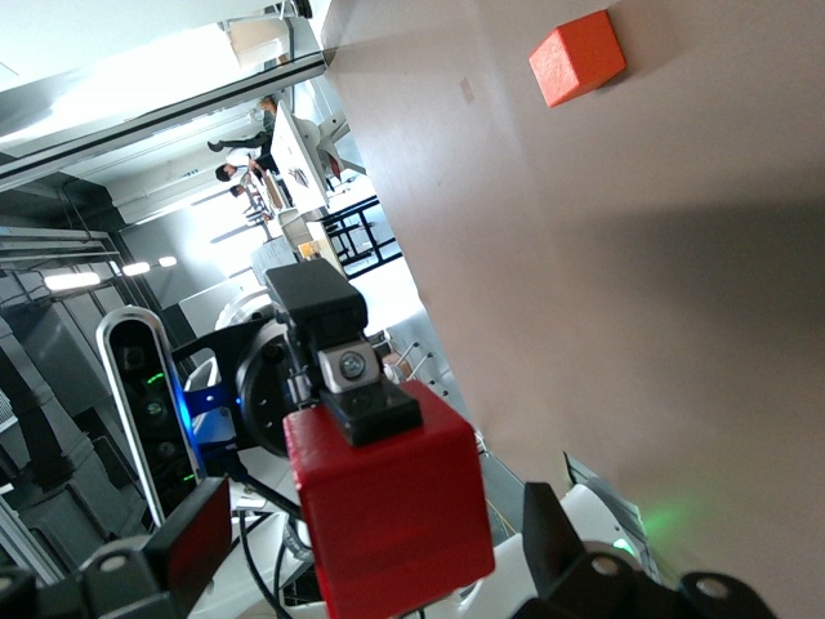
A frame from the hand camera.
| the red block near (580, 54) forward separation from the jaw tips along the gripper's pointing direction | 25.7 cm |
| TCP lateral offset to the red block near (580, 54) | 14.4 cm right |
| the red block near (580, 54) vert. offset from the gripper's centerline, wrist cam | 23.5 cm up |
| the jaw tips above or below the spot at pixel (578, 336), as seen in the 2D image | below |
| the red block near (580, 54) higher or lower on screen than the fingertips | higher |
